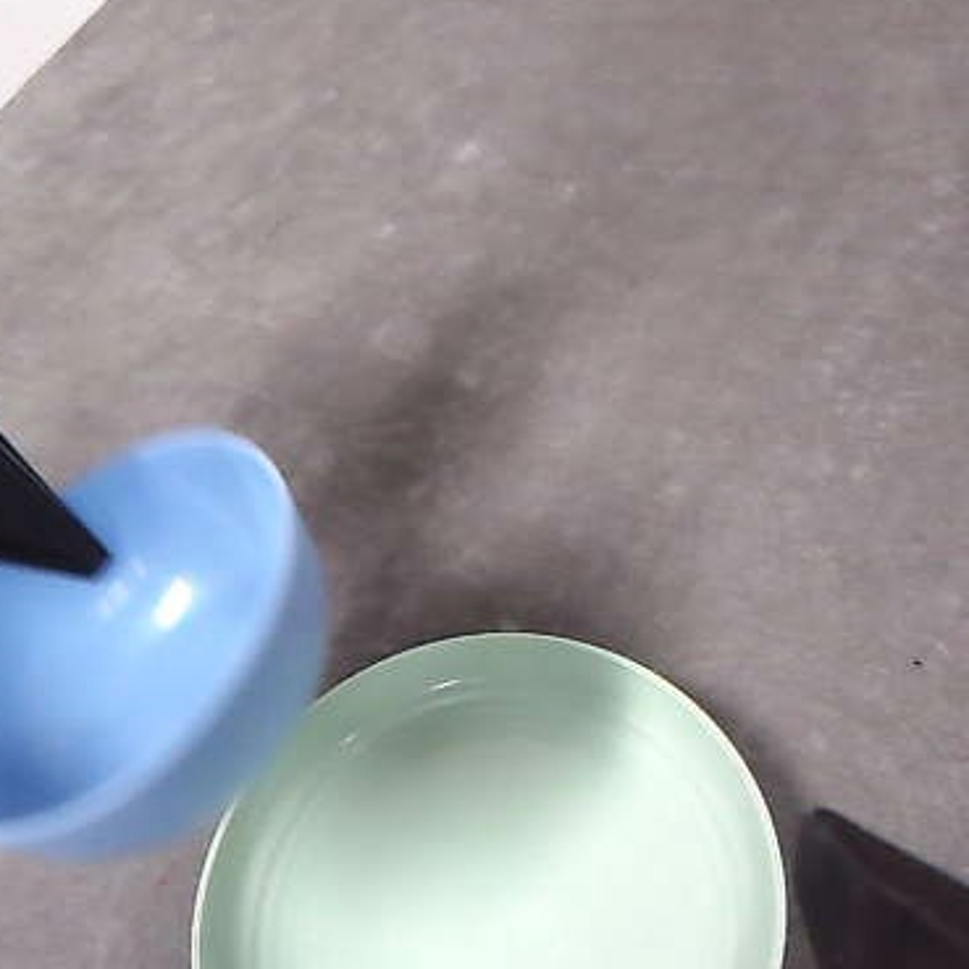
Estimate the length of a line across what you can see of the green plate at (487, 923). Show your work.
Real span ≈ 19.5 cm
Edge pixels: (195, 916), (783, 916)
Apparent span = 783 − 195 = 588 px
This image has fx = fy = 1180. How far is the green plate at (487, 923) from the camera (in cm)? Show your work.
Depth = focal length × real span ÷ apparent span = 1180 × 19.5 ÷ 588 = 39.1 cm
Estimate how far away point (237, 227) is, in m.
0.713
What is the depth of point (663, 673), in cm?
44.0
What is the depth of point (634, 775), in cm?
41.7
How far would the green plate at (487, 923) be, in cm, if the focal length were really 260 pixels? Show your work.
Depth = focal length × real span ÷ apparent span = 260 × 19.5 ÷ 588 = 8.6 cm
